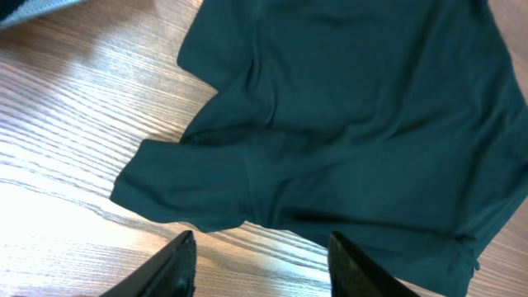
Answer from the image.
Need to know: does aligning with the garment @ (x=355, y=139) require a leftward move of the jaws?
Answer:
no
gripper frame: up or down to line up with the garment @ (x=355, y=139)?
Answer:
down
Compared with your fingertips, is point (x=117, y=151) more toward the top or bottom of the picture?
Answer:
top
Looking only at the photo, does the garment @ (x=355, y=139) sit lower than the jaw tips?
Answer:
no
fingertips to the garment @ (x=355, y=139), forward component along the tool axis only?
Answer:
24.5 centimetres
